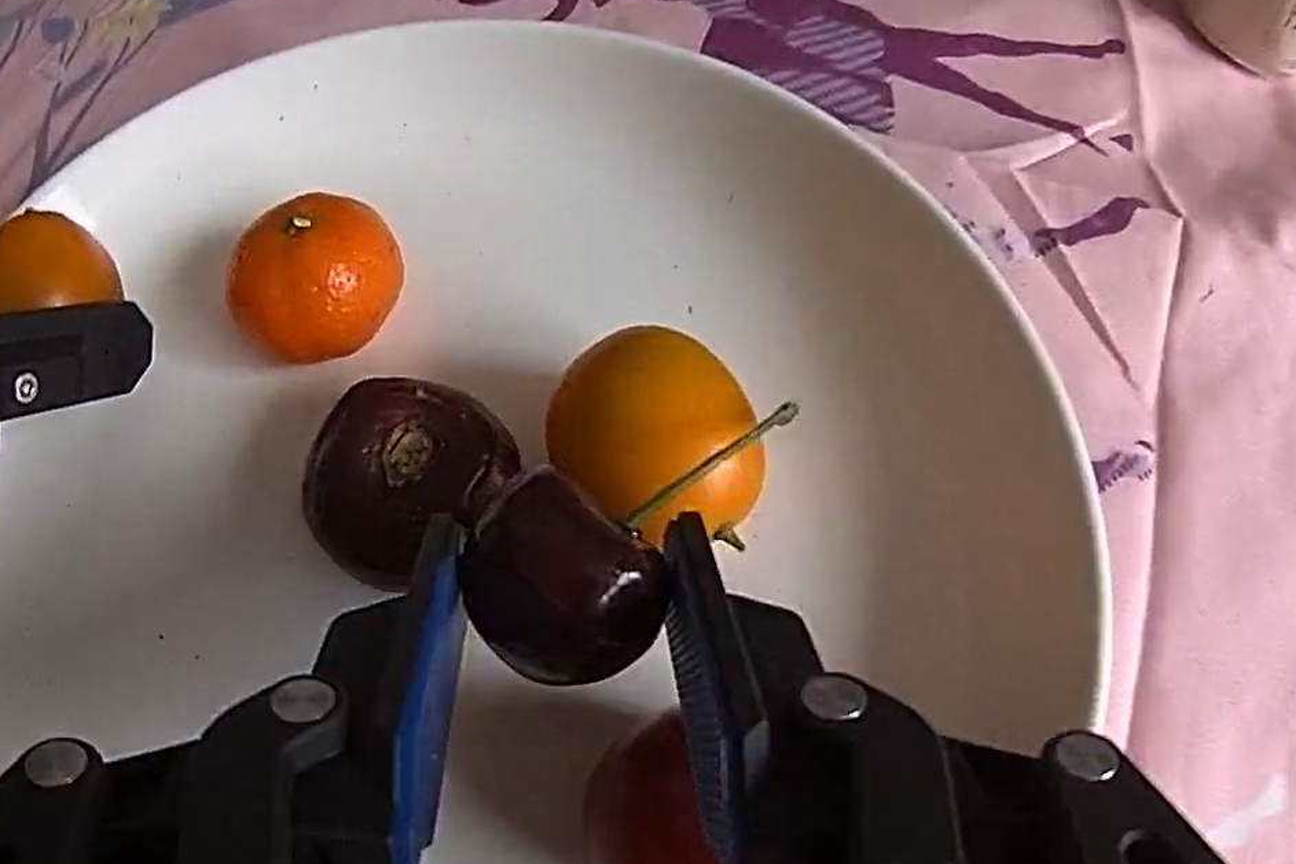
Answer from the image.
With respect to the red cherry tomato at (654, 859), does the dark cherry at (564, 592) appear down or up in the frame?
Up
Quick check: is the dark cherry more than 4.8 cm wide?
No
